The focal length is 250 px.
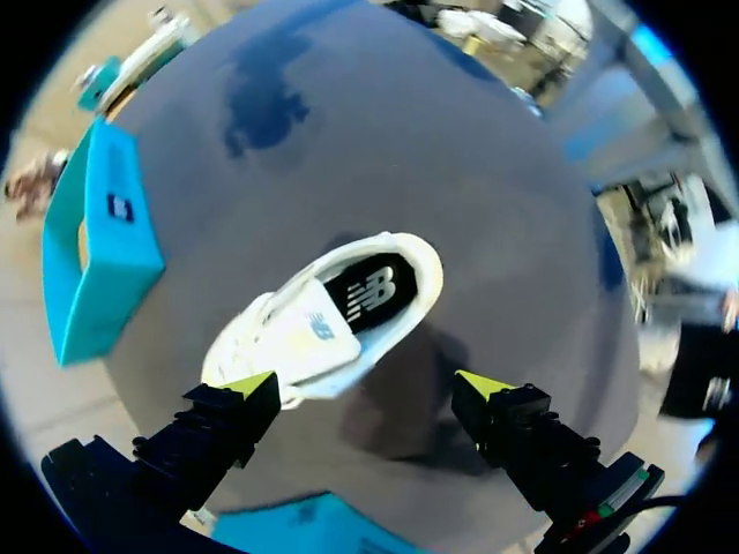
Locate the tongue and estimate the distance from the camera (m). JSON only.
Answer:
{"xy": [311, 332], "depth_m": 0.169}

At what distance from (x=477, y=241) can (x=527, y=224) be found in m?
0.088

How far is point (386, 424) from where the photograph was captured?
26.3cm

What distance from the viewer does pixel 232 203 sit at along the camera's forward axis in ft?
0.884

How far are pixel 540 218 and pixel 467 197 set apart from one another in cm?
12.2

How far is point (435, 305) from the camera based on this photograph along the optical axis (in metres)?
0.268

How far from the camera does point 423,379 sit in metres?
0.266

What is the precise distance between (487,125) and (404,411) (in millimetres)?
414

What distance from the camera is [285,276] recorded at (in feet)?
0.877

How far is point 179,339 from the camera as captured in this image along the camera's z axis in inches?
10.36

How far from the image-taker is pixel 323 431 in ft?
0.861

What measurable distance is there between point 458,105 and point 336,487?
59.3cm

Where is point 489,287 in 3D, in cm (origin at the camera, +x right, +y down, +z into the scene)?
(14.7, 0.7, 26.9)

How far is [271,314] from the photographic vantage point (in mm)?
175

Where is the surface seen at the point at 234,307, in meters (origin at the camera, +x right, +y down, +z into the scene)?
(-0.161, 0.031, 0.266)
